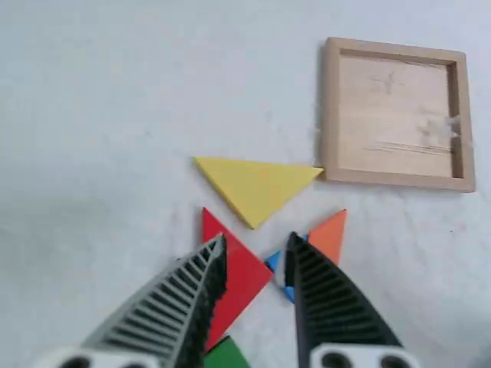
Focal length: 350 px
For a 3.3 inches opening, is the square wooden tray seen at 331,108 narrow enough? no
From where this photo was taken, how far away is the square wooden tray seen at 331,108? approx. 10.7 inches
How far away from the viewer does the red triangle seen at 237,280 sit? approx. 9.1 inches
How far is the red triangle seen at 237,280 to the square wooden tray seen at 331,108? approx. 5.9 inches
